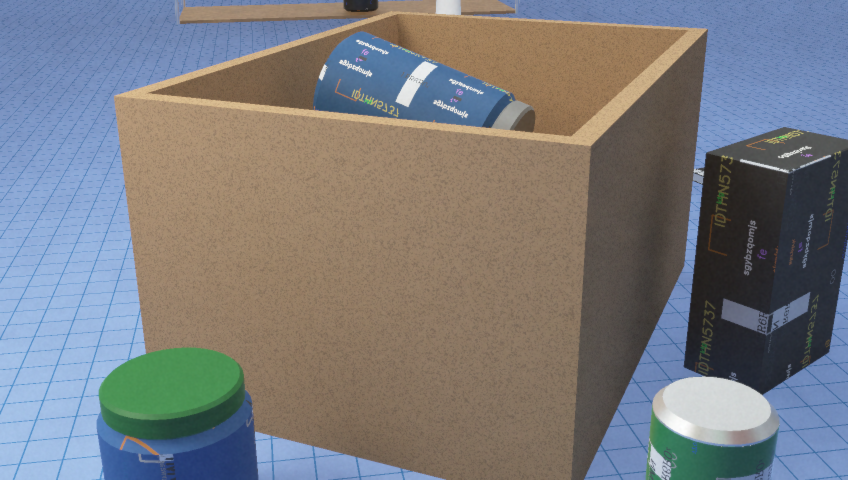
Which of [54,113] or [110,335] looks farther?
[54,113]

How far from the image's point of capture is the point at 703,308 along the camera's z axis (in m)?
0.69

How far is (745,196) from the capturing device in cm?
64.3

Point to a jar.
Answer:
(177, 418)

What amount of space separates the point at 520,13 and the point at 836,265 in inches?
72.86

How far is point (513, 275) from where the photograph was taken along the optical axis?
0.52 metres

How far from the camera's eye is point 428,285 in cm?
54.7

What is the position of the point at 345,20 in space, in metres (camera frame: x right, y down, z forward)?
(-0.193, -0.540, 2.359)

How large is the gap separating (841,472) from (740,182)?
19.4cm

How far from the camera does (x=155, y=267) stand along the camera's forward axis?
62.7cm

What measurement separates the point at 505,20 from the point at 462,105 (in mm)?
221

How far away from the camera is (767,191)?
2.066 ft

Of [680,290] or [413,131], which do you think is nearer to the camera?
[413,131]

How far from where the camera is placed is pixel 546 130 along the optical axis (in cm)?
89.6

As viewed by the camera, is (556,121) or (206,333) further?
(556,121)

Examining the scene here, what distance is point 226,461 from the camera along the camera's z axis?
19.44 inches

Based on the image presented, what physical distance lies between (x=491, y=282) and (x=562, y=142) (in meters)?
0.09

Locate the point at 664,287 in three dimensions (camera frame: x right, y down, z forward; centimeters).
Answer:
(20.0, 3.9, 79.8)
